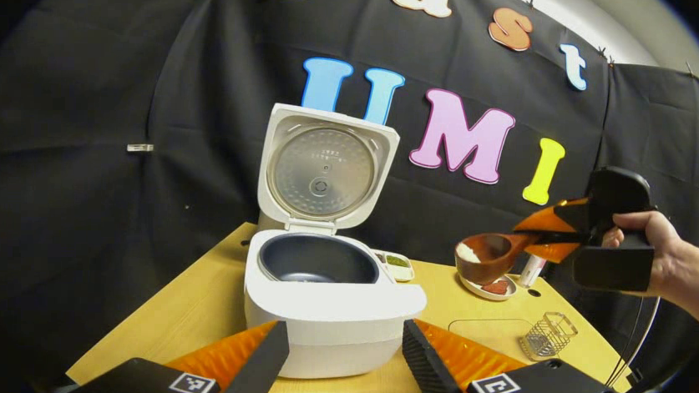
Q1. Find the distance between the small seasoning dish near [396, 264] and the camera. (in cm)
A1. 76.1 centimetres.

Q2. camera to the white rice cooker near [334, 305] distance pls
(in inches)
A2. 10.6 inches.

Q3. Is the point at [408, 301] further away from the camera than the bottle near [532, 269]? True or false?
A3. False.

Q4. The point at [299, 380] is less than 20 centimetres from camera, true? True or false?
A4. False.

